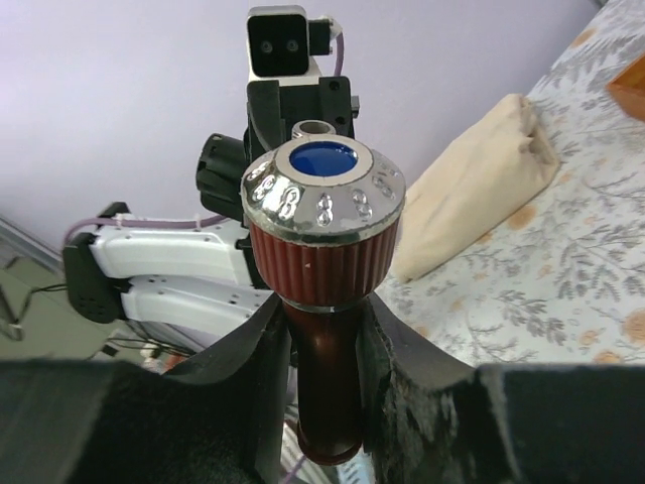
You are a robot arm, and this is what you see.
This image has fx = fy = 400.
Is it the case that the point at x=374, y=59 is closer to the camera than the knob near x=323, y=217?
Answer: no
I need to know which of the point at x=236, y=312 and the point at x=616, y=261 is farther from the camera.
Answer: the point at x=236, y=312
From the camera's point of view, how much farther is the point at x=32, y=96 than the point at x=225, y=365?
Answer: 22.4 inches
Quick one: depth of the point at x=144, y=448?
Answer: 1.4 inches
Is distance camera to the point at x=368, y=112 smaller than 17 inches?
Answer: no
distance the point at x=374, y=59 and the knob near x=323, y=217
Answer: 28.1 inches
